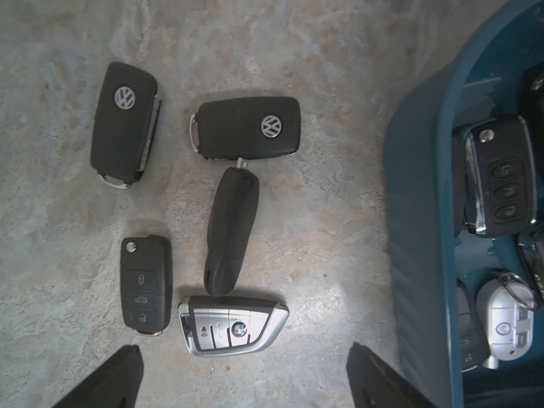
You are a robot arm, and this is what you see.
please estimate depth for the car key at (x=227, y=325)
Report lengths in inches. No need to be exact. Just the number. 6
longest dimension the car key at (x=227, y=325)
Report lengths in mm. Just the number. 69
